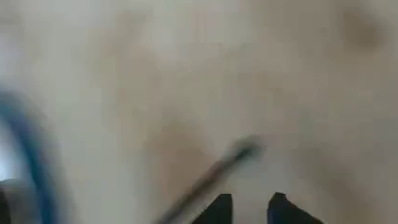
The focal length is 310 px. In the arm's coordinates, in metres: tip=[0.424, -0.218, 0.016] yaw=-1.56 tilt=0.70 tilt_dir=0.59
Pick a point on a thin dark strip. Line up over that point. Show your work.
Thin dark strip: at (202, 186)
Where the gripper would land: (271, 210)
Offset right in the picture ~ -0.034 m
Offset up in the picture ~ 0.012 m
Picture right, in the arm's axes = (cos(yaw), sin(yaw)) = (cos(-1.56), sin(-1.56)) = (0.011, -1.000)
Picture up, in the arm's axes = (-sin(yaw), cos(yaw)) = (1.000, 0.011)
Move = offset right * picture right + offset up * picture up = -0.034 * (0.011, -1.000) + 0.012 * (1.000, 0.011) = (0.012, 0.034) m
Goal = tip + move = (0.424, -0.218) + (0.012, 0.034) = (0.436, -0.184) m
Length of the move = sqrt(0.012**2 + 0.034**2) = 0.036 m
Already lined up (within 0.02 m)? 0.036 >= 0.02, so no
